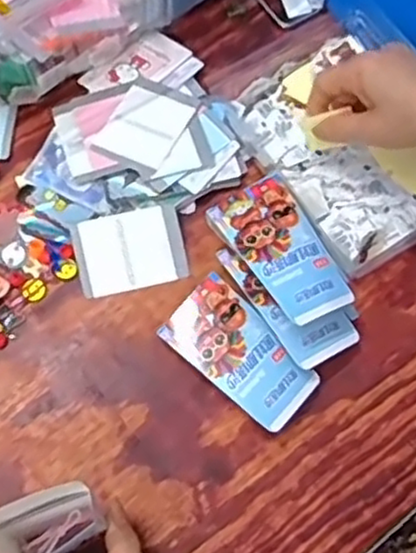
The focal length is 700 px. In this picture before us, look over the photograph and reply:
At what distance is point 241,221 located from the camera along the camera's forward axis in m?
0.542

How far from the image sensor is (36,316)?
57.1 centimetres

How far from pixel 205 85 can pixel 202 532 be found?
1.267ft

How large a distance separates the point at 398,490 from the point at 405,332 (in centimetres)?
12.7

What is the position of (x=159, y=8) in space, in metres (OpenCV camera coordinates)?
(-0.043, -0.236, 0.632)

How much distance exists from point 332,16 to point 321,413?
0.370 metres

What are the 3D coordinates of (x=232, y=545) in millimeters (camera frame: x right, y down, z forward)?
(19, 201, 512)

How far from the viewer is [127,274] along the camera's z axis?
58.0 centimetres

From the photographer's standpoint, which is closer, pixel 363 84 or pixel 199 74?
pixel 363 84

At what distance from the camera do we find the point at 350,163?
1.944ft

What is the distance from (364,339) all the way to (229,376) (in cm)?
12.0

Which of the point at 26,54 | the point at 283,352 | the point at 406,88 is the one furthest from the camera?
the point at 26,54

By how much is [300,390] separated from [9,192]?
300 mm

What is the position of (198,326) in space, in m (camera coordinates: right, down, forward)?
(-0.007, 0.039, 0.541)

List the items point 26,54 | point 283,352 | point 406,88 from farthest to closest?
point 26,54
point 283,352
point 406,88

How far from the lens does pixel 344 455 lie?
0.531 metres

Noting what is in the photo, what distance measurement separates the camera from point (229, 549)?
51.1cm

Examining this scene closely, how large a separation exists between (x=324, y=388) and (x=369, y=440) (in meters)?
0.052

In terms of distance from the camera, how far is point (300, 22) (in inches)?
26.71

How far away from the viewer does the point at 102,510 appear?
47.5 centimetres

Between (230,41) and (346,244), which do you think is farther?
(230,41)

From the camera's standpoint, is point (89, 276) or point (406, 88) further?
point (89, 276)

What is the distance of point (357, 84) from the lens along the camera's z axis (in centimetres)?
51.4
